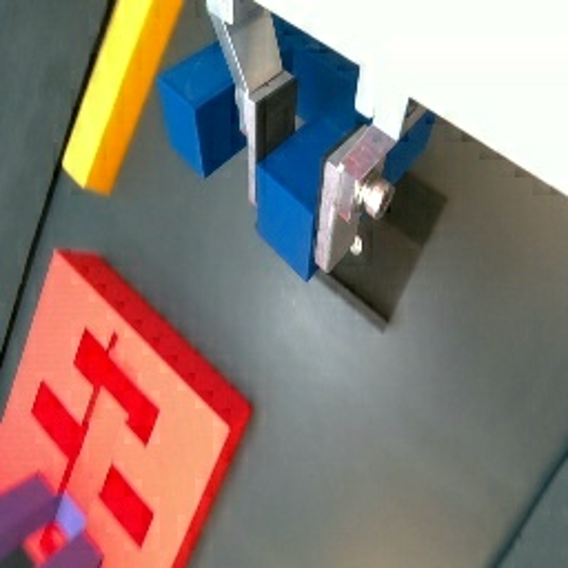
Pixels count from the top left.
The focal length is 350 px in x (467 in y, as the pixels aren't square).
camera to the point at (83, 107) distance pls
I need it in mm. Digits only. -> 359
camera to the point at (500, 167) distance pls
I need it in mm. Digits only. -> 272
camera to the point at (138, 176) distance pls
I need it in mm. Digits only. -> 383
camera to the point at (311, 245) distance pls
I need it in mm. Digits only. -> 142
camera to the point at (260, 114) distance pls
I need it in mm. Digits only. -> 138
